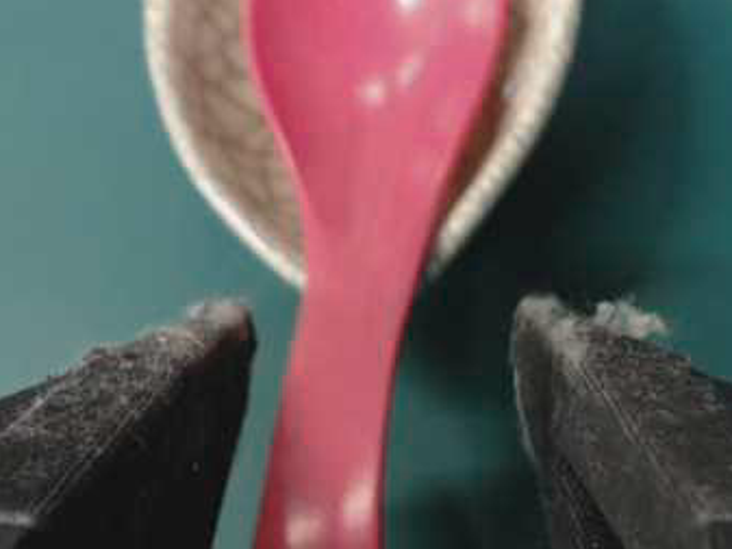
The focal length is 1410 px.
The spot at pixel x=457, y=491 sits 18.4 cm from the camera.
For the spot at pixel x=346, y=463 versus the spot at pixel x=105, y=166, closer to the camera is the spot at pixel x=346, y=463.
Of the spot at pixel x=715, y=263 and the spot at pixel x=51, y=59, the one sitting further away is the spot at pixel x=51, y=59.
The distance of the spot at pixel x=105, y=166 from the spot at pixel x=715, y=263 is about 9.5 cm.
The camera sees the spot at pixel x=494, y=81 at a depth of 19.4 cm.
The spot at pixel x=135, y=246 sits 21.4 cm from the camera.
